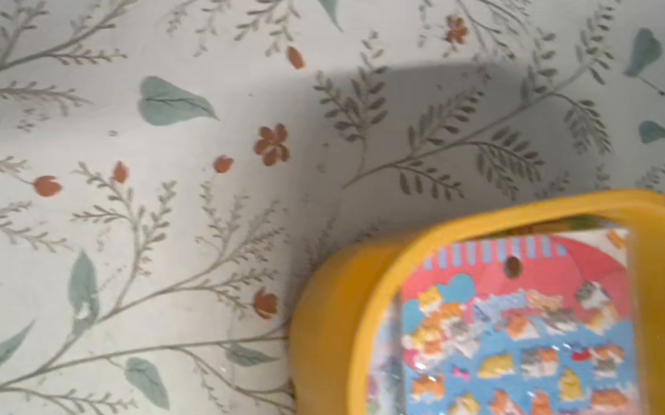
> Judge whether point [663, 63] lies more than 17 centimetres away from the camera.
Yes
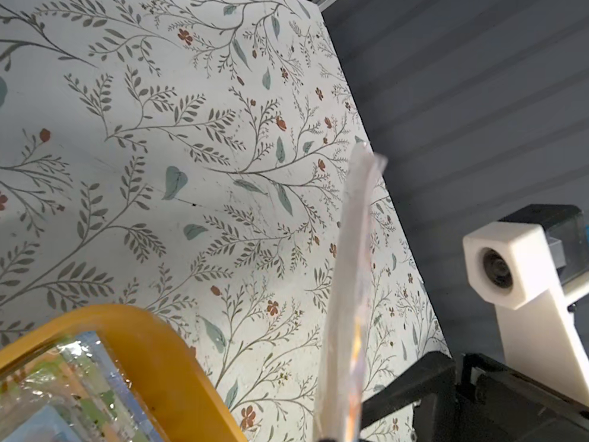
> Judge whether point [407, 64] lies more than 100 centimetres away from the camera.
No
